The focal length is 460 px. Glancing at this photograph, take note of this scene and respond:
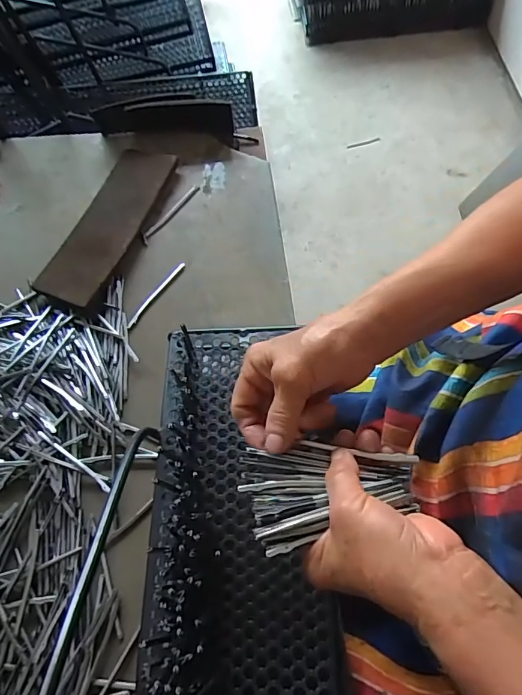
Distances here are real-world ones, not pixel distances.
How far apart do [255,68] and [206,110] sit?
112.7cm

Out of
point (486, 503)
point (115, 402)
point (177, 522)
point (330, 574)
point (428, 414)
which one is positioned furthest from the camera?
point (115, 402)

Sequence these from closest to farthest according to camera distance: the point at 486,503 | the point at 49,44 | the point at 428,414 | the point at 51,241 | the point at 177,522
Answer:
1. the point at 486,503
2. the point at 177,522
3. the point at 428,414
4. the point at 51,241
5. the point at 49,44

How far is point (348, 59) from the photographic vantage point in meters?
1.543

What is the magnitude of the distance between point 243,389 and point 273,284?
0.741 feet

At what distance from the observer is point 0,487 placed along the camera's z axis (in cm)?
46.3

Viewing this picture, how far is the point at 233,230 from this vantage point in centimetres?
59.0

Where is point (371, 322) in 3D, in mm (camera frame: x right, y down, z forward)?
(78, -18, 323)

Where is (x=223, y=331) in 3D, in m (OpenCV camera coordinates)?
(-0.036, -0.016, 0.442)

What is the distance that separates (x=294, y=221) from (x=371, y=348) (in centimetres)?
97.7

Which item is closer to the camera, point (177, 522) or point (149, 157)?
point (177, 522)

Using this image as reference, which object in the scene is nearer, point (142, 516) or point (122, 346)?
point (142, 516)

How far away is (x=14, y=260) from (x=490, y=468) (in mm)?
575

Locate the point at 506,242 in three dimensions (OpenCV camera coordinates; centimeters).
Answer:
(17.6, -7.5, 32.8)

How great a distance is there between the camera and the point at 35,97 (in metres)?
0.858

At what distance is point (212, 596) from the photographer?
348 mm

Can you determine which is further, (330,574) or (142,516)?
(142,516)

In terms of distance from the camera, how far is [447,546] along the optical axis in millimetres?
260

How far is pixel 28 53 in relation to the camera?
79.5 centimetres

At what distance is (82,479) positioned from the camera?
0.466m

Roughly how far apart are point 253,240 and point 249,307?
0.094 metres

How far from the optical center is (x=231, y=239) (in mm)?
585

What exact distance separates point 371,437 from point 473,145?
1337 millimetres
